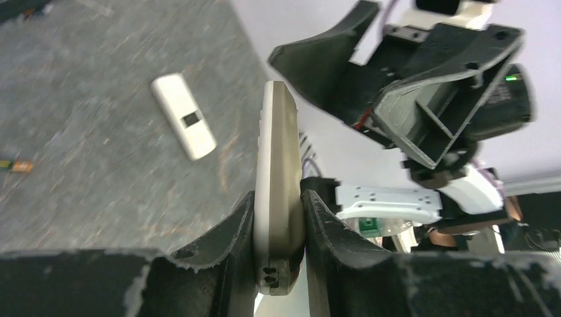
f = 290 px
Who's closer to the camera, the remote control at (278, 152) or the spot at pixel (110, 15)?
That would be the remote control at (278, 152).
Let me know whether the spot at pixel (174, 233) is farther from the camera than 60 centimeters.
No
